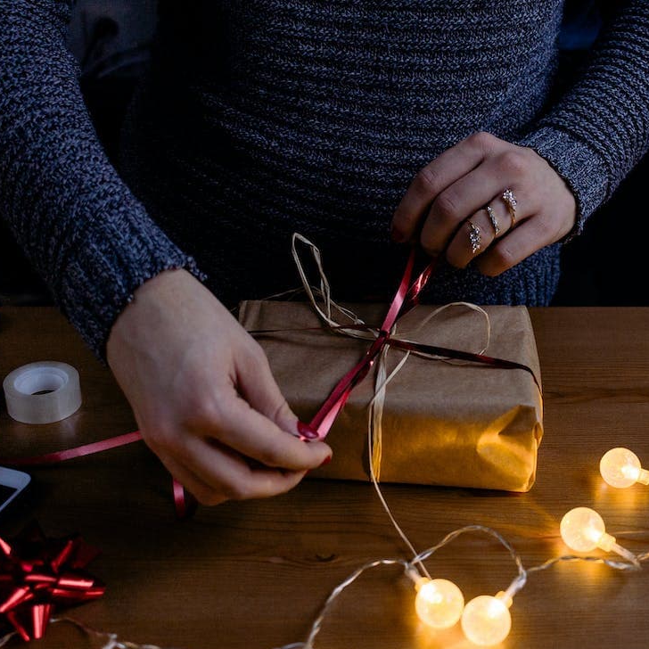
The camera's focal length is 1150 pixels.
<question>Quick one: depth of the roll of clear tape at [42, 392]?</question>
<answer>85.2 centimeters or so.</answer>
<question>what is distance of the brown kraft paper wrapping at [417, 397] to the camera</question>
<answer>Looks like 74.6 centimeters.</answer>
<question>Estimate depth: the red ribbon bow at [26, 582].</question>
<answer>67.7 centimeters.</answer>
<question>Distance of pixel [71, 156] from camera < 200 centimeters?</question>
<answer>Yes.</answer>
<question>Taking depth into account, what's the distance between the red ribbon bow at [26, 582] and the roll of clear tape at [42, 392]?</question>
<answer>20.8 centimeters or so.</answer>
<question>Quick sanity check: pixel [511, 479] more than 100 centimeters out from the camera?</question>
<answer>No.</answer>
